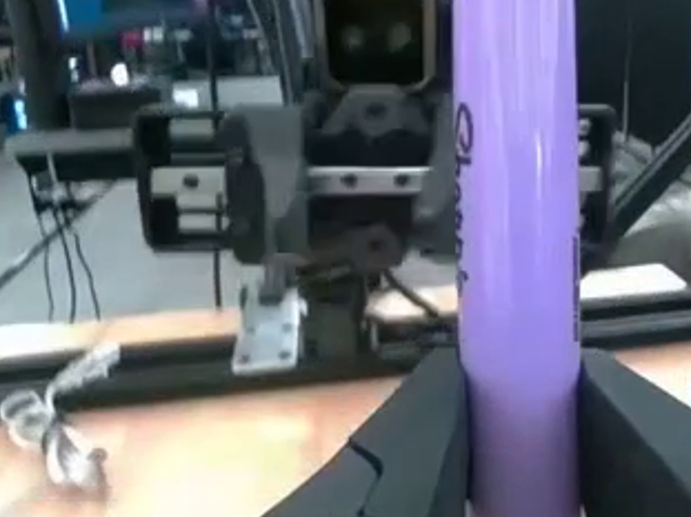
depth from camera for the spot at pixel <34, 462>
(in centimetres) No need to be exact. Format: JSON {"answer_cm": 52}
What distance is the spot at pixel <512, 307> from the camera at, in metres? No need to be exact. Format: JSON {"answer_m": 0.09}
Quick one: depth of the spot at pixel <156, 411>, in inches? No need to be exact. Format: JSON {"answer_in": 22}
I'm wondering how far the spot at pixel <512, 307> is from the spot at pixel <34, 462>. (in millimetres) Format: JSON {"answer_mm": 504}
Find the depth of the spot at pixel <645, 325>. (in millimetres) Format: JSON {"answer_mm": 593}
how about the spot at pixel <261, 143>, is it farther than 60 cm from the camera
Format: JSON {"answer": false}
